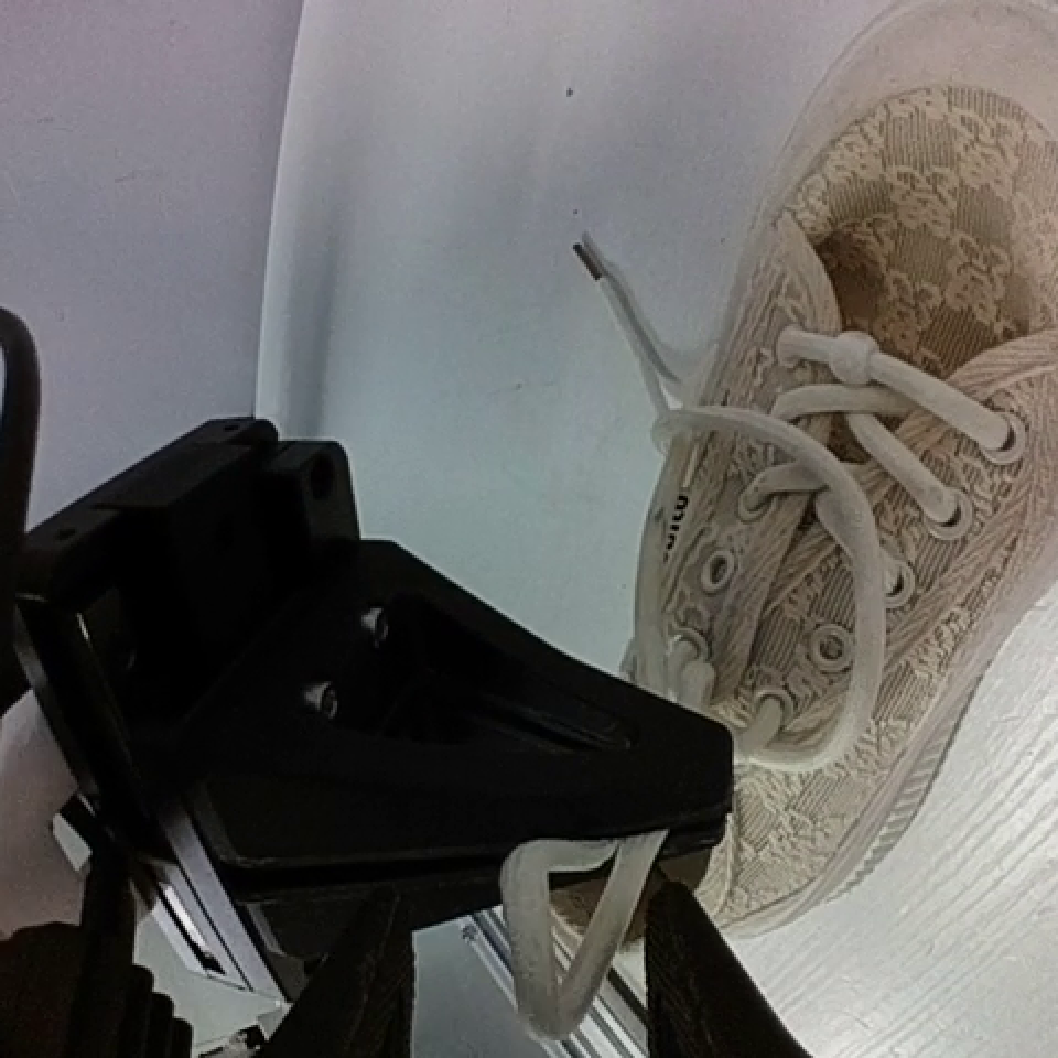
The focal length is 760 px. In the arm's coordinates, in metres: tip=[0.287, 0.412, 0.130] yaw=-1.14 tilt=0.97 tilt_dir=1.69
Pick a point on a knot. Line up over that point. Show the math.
Knot: pixel (851, 347)
Where the gripper would land: (644, 863)
Error right in the picture ≈ -0.004 m
Error up in the picture ≈ 0.075 m
Picture right, in the arm's axes = (cos(yaw), sin(yaw)) = (cos(-1.14), sin(-1.14)) = (0.418, -0.909)
Picture up, in the arm's axes = (-sin(yaw), cos(yaw)) = (0.909, 0.418)
Move = error right × picture right + error up × picture up = -0.004 × (0.418, -0.909) + 0.075 × (0.909, 0.418) = (0.067, 0.035) m
New position = tip + move = (0.287, 0.412) + (0.067, 0.035) = (0.354, 0.447) m
Length of the move = √(0.067² + 0.035²) = 0.076 m
Lined up before moving (within 0.02 m)? 0.076 ≥ 0.02, so no
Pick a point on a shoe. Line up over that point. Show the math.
Shoe: pixel (1015, 177)
Where the gripper would land: (644, 863)
Error right in the picture ≈ 0.023 m
Error up in the picture ≈ 0.106 m
Picture right, in the arm's axes = (cos(yaw), sin(yaw)) = (cos(-1.14), sin(-1.14)) = (0.418, -0.909)
Picture up, in the arm's axes = (-sin(yaw), cos(yaw)) = (0.909, 0.418)
Move = error right × picture right + error up × picture up = 0.023 × (0.418, -0.909) + 0.106 × (0.909, 0.418) = (0.106, 0.023) m
New position = tip + move = (0.287, 0.412) + (0.106, 0.023) = (0.393, 0.435) m
Length of the move = √(0.106² + 0.023²) = 0.108 m
Lined up before moving (within 0.02 m)? 0.108 ≥ 0.02, so no
